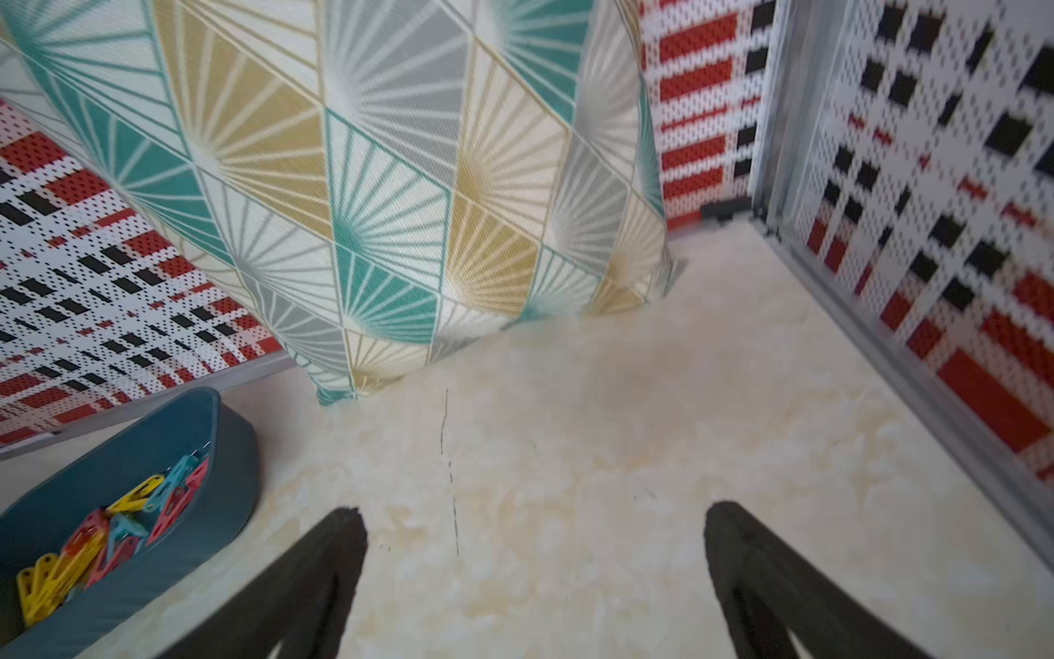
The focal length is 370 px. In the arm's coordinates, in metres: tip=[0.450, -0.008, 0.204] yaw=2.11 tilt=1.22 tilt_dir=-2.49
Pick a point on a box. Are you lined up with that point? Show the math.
Box: pixel (227, 467)
Going straight down, the gripper lands at: (622, 625)
Error right in the image: about -0.341 m
Error up in the image: about 0.112 m
Image right, in the arm's axes = (cos(yaw), sin(yaw)) = (cos(2.11), sin(2.11)) = (-0.513, 0.858)
Image up, in the arm's axes = (-sin(yaw), cos(yaw)) = (-0.858, -0.513)
Move = error right * image right + error up * image up = -0.341 * (-0.513, 0.858) + 0.112 * (-0.858, -0.513) = (0.079, -0.350) m
New position = tip + move = (0.450, -0.008) + (0.079, -0.350) = (0.529, -0.358) m
Distance to move = sqrt(0.079^2 + (-0.350)^2) = 0.359 m
Lined up (within 0.02 m)? 0.359 >= 0.02, so no
